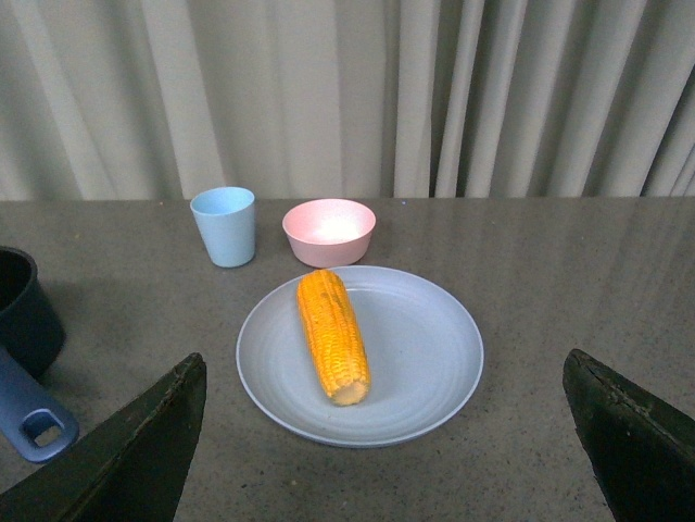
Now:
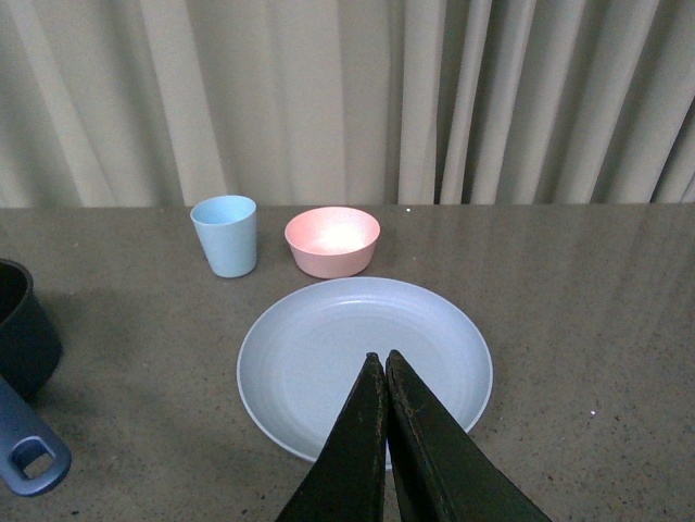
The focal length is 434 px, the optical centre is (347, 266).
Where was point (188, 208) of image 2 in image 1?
[187, 200]
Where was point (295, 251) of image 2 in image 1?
[293, 242]
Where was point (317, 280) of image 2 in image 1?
[314, 269]
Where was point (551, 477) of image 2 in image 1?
[538, 453]
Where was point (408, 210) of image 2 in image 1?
[404, 203]
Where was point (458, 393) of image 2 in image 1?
[450, 375]
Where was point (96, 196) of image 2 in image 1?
[96, 189]
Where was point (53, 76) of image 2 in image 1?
[54, 70]
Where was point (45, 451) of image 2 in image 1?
[54, 423]
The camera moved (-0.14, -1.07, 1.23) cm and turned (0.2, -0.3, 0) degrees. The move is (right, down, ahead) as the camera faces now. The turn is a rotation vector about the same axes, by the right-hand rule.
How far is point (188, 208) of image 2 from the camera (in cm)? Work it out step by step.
Match in image 1: (187, 200)
Lens distortion: small
Without the rotation = (187, 200) rotated by (-0.2, 0.3, 0) degrees = (190, 202)
Parallax in y = 202 − 208 = -6 px, too small to triangulate
Depth ≈ 69.3 cm
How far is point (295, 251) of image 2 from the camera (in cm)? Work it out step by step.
Match in image 1: (293, 242)
Lens distortion: small
Without the rotation = (293, 242) rotated by (-0.2, 0.3, 0) degrees = (295, 244)
Parallax in y = 244 − 251 = -7 px, too small to triangulate
Depth ≈ 51.5 cm
